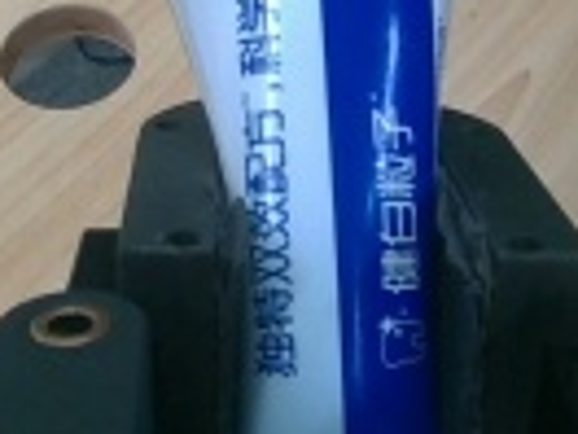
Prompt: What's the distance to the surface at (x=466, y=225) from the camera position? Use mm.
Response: 89 mm

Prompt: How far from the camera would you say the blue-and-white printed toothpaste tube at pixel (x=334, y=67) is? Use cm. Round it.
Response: 9 cm

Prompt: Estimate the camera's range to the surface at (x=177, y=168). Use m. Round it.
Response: 0.10 m

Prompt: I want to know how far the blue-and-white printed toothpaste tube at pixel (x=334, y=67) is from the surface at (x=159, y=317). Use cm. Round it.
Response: 3 cm

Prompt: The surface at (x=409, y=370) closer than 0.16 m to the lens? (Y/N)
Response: Y

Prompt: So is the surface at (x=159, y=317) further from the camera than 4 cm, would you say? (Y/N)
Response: Y

